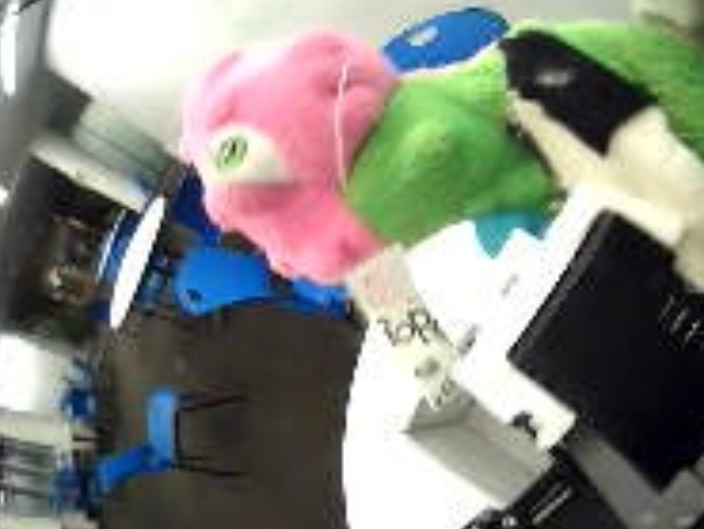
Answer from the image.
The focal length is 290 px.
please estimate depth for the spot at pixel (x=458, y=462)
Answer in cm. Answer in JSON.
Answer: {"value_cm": 18.2}
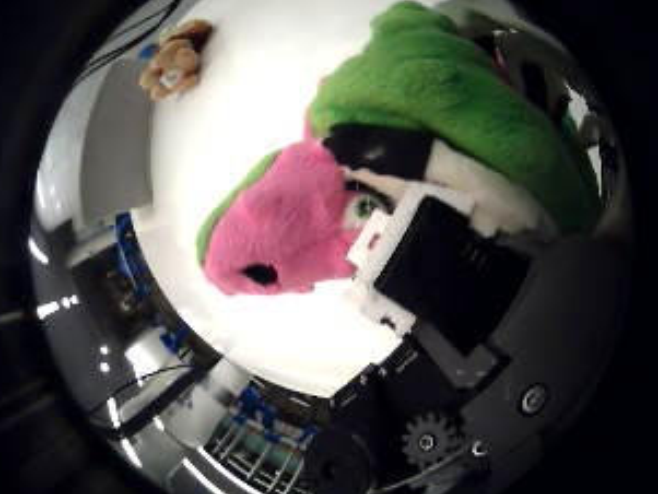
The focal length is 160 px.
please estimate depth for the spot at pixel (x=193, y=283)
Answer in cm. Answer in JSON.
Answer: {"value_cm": 23.0}
